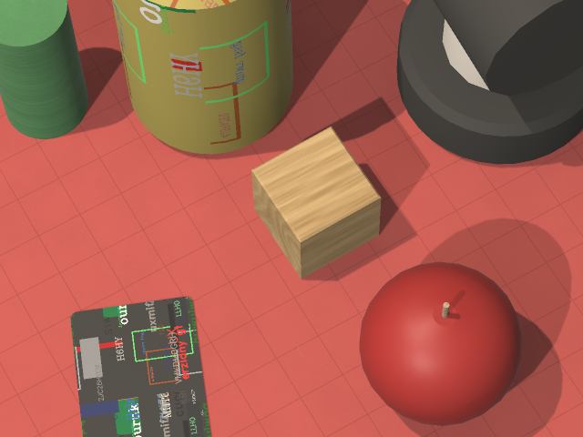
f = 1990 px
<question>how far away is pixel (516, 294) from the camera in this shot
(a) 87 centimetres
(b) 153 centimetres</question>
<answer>(a)</answer>
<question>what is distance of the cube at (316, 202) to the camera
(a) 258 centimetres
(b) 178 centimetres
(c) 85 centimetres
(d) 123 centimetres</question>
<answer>(c)</answer>
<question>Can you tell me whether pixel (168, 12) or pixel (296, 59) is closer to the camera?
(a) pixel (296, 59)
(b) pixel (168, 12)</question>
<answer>(b)</answer>
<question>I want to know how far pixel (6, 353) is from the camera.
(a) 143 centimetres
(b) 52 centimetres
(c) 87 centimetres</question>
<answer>(c)</answer>
